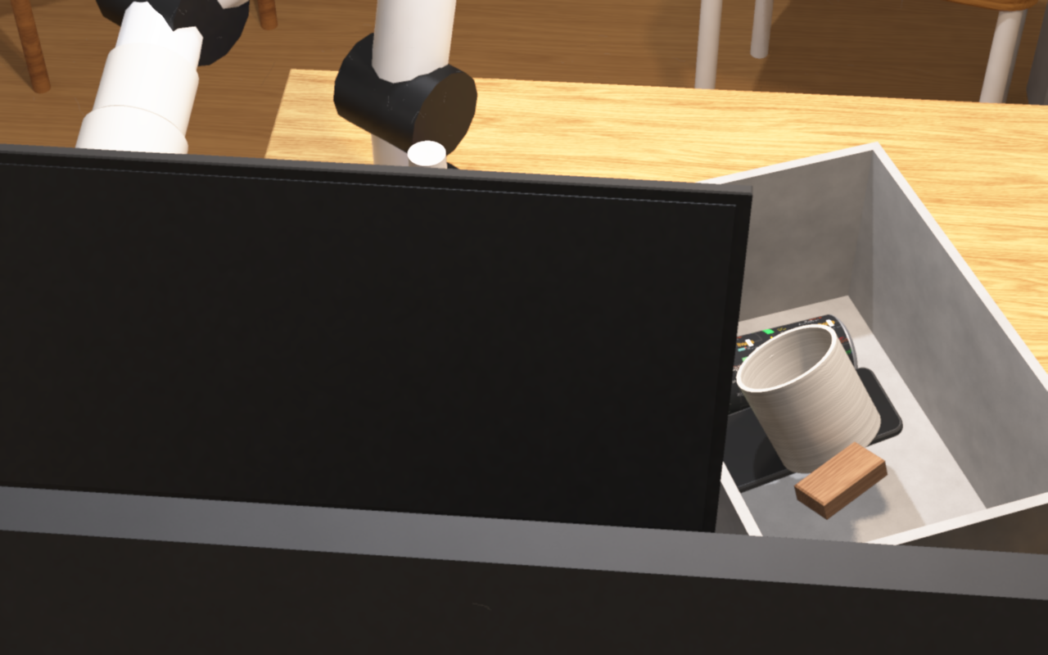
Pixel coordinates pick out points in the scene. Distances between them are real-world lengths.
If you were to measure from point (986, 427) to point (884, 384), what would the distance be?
14.0cm

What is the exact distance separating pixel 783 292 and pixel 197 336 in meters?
0.609

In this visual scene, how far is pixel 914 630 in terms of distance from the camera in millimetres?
643

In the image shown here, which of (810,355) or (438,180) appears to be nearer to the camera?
(438,180)

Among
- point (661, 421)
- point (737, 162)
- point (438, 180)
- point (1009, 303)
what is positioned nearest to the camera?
point (438, 180)

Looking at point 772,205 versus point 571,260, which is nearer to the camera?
point 571,260

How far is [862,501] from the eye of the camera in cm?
140.7

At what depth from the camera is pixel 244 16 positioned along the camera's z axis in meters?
1.464

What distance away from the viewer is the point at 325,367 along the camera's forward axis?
3.668 feet

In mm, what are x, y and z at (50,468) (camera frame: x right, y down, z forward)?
(-325, 97, 1218)

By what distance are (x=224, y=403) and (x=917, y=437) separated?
0.599 m

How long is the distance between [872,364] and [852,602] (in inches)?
35.34

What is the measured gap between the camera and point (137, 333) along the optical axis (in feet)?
3.649

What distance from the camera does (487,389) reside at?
3.669ft

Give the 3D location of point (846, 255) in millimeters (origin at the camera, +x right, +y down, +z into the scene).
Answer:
(279, -63, 1532)

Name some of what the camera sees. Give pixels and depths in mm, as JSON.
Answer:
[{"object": "mug", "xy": [809, 401], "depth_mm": 1267}]

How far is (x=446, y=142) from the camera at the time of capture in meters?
1.545

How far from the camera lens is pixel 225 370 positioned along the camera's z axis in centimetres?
112.9
